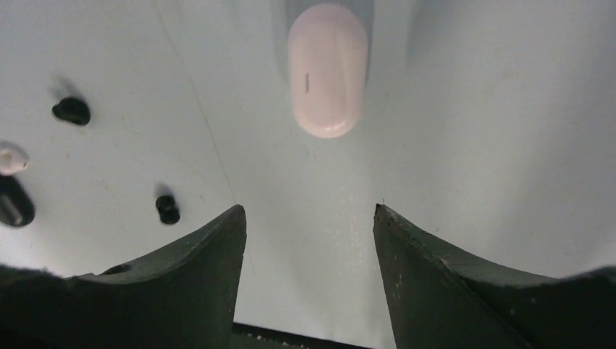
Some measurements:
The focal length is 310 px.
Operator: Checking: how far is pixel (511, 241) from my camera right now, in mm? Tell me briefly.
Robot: The range from the camera to pixel (511, 241) is 206 millimetres.
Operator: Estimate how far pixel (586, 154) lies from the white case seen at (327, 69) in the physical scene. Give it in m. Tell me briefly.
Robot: The estimated distance from pixel (586, 154) to the white case seen at (327, 69) is 0.144 metres.
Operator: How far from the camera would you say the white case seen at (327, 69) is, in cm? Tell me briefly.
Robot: The white case seen at (327, 69) has a depth from the camera of 15.4 centimetres.
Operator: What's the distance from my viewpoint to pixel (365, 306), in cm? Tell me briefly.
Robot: The z-distance from the camera to pixel (365, 306) is 28.6 centimetres.
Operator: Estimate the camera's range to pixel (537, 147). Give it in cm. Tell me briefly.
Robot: The range from the camera to pixel (537, 147) is 16.8 centimetres.
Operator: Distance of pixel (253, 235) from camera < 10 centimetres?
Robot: No
